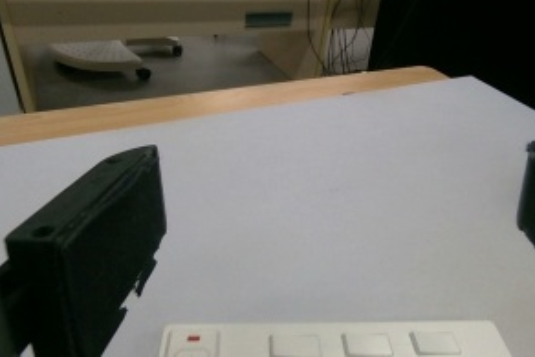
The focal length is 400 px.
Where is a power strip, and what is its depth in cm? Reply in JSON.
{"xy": [458, 337], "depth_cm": 25.2}
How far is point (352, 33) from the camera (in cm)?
183.6
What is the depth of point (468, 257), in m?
0.344
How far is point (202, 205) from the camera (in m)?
0.353
